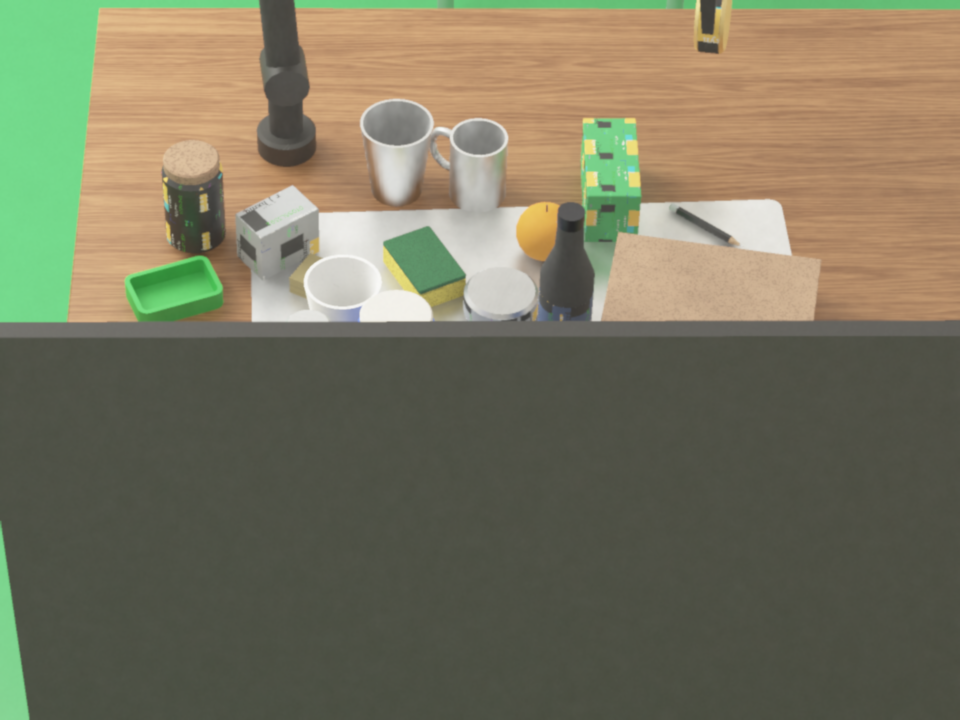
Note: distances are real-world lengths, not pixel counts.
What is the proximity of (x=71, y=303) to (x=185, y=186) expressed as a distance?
0.19 metres

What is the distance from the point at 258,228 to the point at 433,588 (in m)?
0.61

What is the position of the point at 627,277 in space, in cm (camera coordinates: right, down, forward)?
(16.7, -9.3, 329.0)

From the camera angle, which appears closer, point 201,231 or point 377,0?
point 201,231

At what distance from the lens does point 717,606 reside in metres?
2.92

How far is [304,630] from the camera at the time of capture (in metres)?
2.93

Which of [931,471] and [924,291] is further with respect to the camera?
[924,291]

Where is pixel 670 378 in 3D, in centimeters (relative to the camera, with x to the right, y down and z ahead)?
(17.6, 1.7, 267.8)

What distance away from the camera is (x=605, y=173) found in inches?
133.20

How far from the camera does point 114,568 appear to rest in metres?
2.85

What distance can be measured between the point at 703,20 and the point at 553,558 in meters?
0.83

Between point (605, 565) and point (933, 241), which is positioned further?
point (933, 241)

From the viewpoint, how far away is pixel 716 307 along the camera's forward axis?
3259mm

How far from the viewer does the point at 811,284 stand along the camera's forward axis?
3.29 meters

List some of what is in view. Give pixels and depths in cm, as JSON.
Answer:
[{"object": "box", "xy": [610, 178], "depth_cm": 337.8}]

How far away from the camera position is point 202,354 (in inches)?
103.91

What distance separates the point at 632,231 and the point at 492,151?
198mm

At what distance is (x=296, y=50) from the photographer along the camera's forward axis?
11.112 feet
